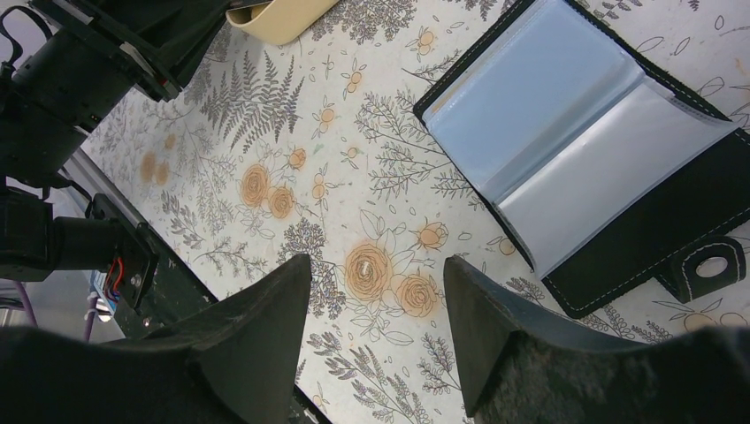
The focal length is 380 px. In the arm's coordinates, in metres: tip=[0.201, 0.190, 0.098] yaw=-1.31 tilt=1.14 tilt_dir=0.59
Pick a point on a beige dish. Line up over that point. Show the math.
Beige dish: at (277, 21)
Where the gripper would land: (468, 267)
Error right in the picture ~ -0.140 m
Error up in the picture ~ 0.198 m
Picture right, in the arm's axes = (cos(yaw), sin(yaw)) = (cos(-1.31), sin(-1.31)) = (0.258, -0.966)
Picture up, in the arm's axes = (-sin(yaw), cos(yaw)) = (0.966, 0.258)
Move = error right * picture right + error up * picture up = -0.140 * (0.258, -0.966) + 0.198 * (0.966, 0.258) = (0.155, 0.186) m
Goal = tip + move = (0.201, 0.190) + (0.155, 0.186) = (0.356, 0.376) m
Distance to move = sqrt(0.155**2 + 0.186**2) = 0.242 m
Already lined up (within 0.02 m)? 0.242 >= 0.02, so no
